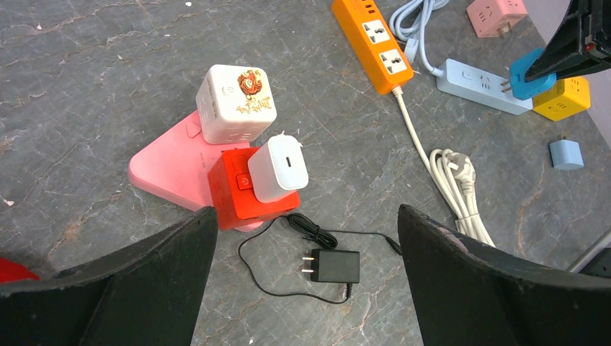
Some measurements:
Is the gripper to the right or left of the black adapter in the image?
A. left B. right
A.
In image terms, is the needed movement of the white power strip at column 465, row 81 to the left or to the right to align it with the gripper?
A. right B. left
B.
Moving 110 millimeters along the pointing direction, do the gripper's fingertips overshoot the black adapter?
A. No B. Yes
B.
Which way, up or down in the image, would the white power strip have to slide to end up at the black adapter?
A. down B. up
A.
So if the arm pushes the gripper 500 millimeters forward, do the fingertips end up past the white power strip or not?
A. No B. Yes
B.
